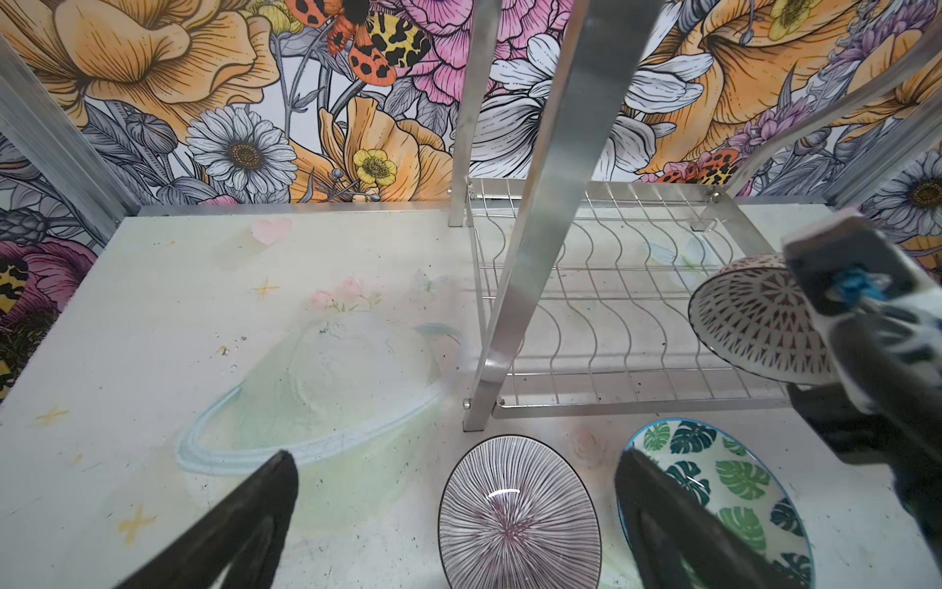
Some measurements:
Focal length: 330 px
Query: Is the separation between the dark petal bowl at pixel (754, 320) and the tool tip below 70 cm? Yes or no?
Result: yes
Query: Measure the sideways offset of the purple-lined bowl at pixel (515, 515) from the jaws. [cm]
Result: Something like 5.0 cm to the right.
Query: How much higher or lower than the tool line is the purple-lined bowl at pixel (515, 515), as seen by the wrist camera in cm?
Result: Nudge it 20.0 cm down.
Query: How far forward must the end effector still travel before its fingertips draw even with the purple-lined bowl at pixel (515, 515) in cm?
Result: 10.5 cm along the approach axis.
